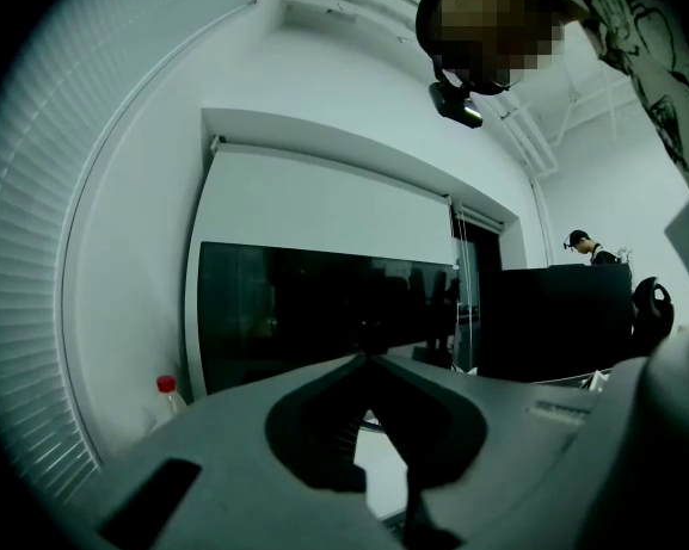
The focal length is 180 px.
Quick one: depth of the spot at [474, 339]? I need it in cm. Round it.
116 centimeters.
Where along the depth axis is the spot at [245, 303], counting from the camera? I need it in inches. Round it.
12 inches.
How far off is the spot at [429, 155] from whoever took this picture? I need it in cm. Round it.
74 centimeters.
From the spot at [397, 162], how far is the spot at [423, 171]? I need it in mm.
155 millimeters.
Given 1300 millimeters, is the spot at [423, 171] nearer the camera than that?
Yes.
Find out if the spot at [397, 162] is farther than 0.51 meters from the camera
Yes.
